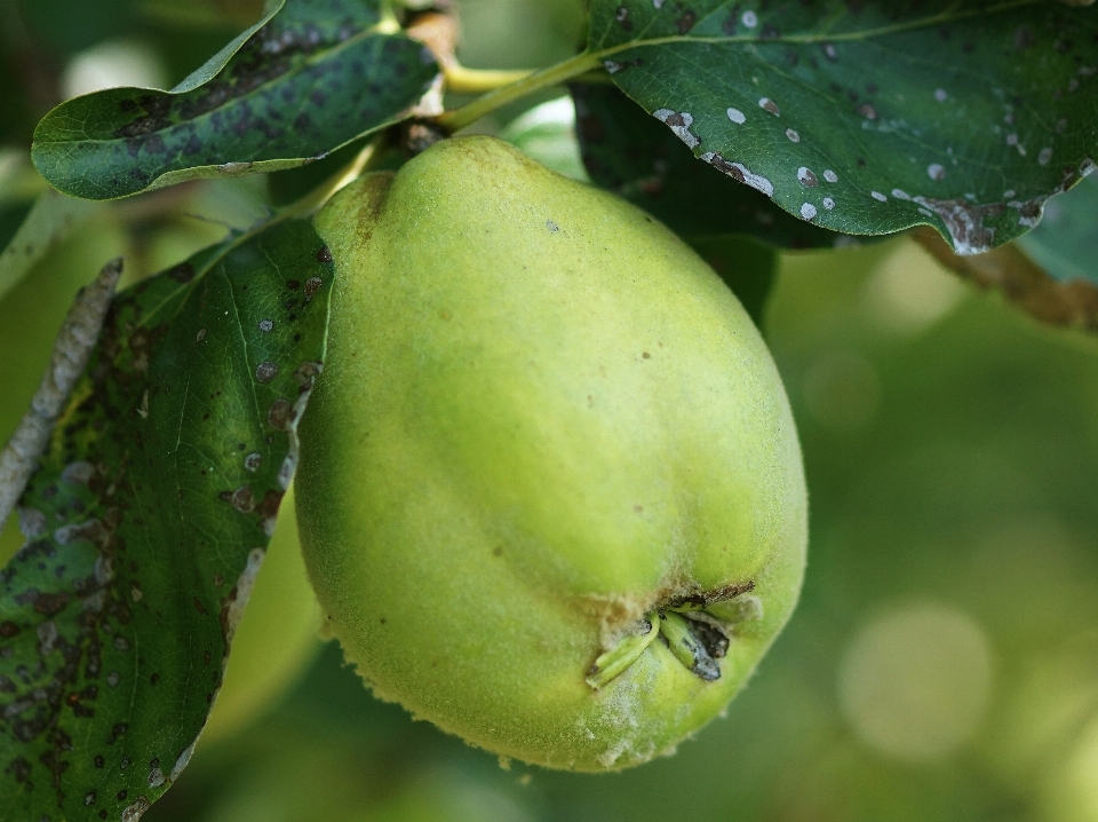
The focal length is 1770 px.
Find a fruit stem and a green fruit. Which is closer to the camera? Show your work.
Fruit stem: pixel (516, 92), depth ≈ 26.9 cm
Green fruit: pixel (544, 461), depth ≈ 22.8 cm
Comparison: 22.8 < 26.9
Closer to the camera: green fruit
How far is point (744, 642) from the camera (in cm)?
25.5
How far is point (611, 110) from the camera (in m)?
0.293
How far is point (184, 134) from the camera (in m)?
0.257
